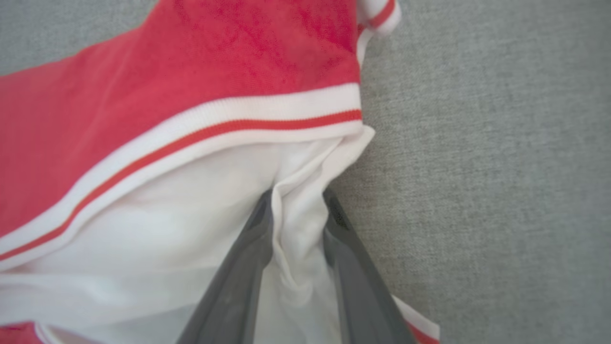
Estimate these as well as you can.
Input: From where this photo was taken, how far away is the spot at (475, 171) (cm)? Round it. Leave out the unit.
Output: 9
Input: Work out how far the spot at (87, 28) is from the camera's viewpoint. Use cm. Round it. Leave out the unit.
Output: 12
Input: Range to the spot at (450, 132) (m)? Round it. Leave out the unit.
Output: 0.09
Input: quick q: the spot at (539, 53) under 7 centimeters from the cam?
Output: no
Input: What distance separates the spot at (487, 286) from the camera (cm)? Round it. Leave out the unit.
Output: 9
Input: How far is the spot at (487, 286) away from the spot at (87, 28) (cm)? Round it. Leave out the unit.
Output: 23
